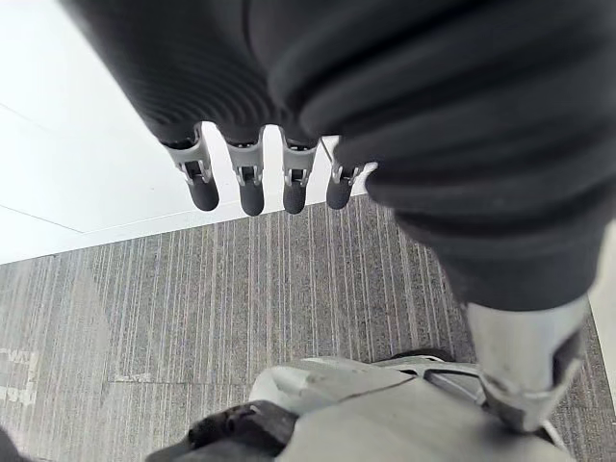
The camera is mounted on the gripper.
depth to the spot at pixel (130, 375) (millimetres): 678
the spot at pixel (165, 291) observed depth (millimetres): 704
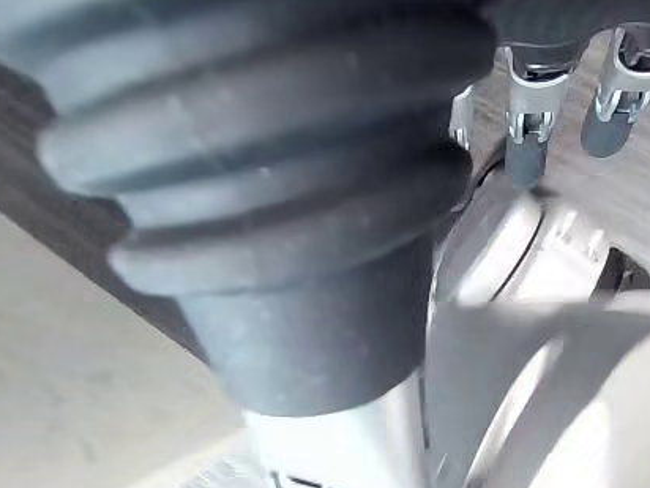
depth to the spot at pixel (253, 387) (millimetres): 69
the spot at pixel (257, 422) observed depth (millimetres): 73
